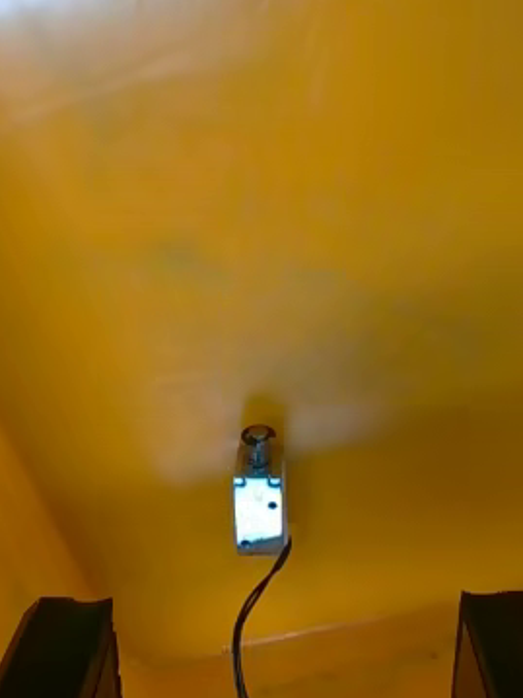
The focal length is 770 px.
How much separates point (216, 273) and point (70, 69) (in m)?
0.046

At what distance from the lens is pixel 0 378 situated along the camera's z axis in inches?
6.39

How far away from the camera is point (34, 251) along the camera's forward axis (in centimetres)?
14.8

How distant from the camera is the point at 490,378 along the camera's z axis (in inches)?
6.08

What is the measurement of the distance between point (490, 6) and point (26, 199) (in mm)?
90

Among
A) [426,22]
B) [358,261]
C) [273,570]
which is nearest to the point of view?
[426,22]

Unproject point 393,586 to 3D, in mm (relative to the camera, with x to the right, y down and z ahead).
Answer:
(31, 54, 182)

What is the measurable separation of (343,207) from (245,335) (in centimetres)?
3.3

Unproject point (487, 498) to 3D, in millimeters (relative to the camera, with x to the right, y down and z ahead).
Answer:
(49, 32, 169)

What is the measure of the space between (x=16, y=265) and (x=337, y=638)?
0.113 meters

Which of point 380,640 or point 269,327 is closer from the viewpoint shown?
point 269,327

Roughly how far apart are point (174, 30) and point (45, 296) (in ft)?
0.192

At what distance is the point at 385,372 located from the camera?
6.13 inches

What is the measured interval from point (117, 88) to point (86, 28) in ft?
0.037

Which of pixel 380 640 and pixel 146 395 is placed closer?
pixel 146 395

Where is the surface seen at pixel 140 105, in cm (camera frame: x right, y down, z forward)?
(-2.1, -4.3, 13.3)

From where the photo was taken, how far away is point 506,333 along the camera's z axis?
0.490 feet

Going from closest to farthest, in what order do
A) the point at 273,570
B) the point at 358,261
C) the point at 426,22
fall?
the point at 426,22, the point at 358,261, the point at 273,570

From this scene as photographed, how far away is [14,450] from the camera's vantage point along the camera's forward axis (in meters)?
0.171

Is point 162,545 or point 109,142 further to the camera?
point 162,545

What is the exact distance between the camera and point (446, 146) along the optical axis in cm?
13.2

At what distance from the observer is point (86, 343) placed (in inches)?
6.20

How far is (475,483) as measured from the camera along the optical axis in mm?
167
